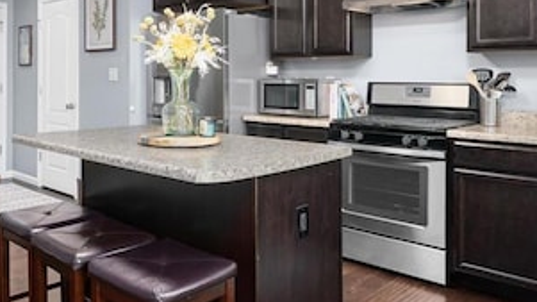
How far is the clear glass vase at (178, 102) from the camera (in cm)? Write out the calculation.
Edges: (179, 68), (179, 136)
Actual span: about 29.5 cm
Apparent span = 136 - 68 = 68 px
Focal length: about 530 px
Distance = focal length * actual span / apparent span = 530 * 29.5 / 68 = 229.9 cm
